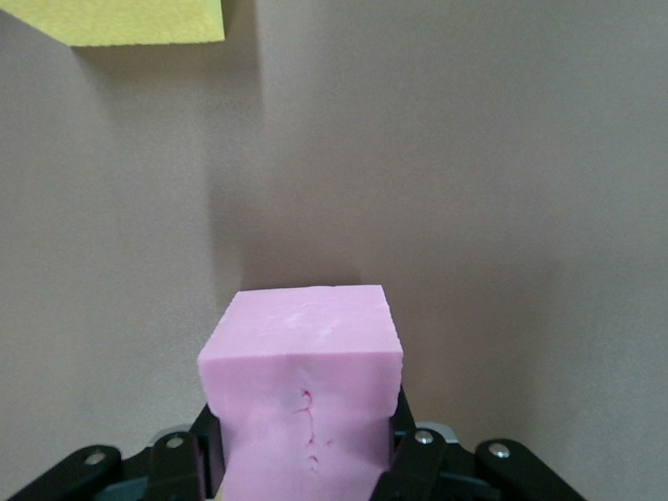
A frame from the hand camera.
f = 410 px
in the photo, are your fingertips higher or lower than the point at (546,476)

higher

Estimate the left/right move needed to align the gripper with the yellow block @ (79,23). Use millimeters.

left by 76 millimeters

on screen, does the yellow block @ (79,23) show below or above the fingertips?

above

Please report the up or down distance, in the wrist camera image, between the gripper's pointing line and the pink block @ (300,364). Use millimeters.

up by 33 millimeters

